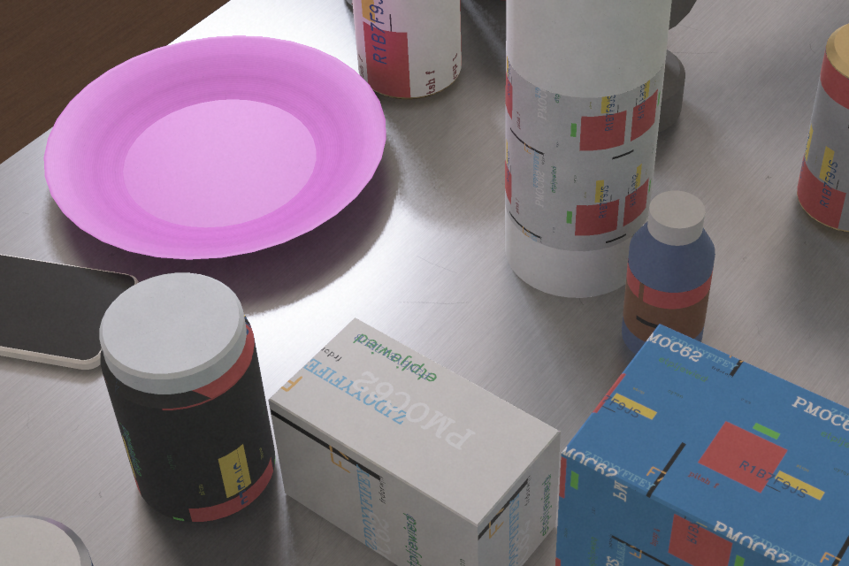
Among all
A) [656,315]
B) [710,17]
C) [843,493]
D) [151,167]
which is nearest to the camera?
[843,493]

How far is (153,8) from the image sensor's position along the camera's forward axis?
252.7 cm

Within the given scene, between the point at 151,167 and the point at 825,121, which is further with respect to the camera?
the point at 151,167

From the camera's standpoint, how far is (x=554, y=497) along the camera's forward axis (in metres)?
0.741

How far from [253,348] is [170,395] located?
1.95 inches

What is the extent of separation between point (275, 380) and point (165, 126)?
0.246 meters

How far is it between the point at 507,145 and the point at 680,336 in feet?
1.358

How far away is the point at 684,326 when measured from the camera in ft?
2.679

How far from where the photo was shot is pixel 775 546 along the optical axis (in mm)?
381

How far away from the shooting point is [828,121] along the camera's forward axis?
859 millimetres

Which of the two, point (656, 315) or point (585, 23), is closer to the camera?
point (585, 23)

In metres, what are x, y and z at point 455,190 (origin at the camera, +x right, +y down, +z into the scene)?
(0.021, -0.061, 0.947)

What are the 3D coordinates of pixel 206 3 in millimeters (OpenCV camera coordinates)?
(-383, -490, 2530)

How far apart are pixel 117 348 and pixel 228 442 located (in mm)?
76

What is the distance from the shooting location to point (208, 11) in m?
2.514

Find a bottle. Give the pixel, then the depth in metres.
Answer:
[669, 271], 0.786 metres

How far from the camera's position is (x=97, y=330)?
33.88 inches

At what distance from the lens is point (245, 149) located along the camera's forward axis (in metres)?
0.976

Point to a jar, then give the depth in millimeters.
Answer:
[187, 395], 697 millimeters
